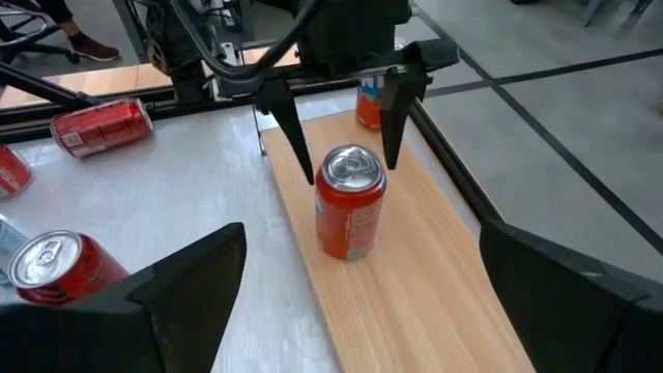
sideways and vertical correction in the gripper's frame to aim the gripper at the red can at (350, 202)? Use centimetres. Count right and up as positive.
1, -6
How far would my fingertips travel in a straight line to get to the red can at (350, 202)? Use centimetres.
18
